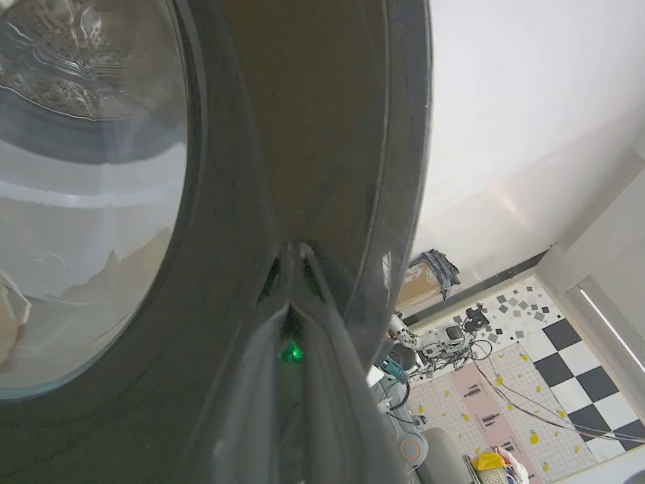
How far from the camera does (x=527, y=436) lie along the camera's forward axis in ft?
10.81

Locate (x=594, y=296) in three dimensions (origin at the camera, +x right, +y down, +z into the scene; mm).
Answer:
(2778, 560, 3496)

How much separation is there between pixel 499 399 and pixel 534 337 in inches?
29.07

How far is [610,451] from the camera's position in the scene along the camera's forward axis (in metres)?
3.15

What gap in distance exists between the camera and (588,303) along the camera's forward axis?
3506 mm

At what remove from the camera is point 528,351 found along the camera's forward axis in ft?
11.53

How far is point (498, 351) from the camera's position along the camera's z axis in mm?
3562

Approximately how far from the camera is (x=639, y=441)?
3123mm

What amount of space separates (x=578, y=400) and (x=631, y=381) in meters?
0.54

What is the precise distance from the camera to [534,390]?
340.4cm

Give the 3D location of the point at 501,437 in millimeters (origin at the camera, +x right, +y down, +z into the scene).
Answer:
(1749, 1916, 3334)

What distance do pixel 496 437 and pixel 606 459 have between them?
0.97m

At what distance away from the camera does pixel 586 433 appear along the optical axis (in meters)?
3.23

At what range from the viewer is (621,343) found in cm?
335.8

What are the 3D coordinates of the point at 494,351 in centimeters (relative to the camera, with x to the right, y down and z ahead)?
(178.3, 114.5, 356.1)
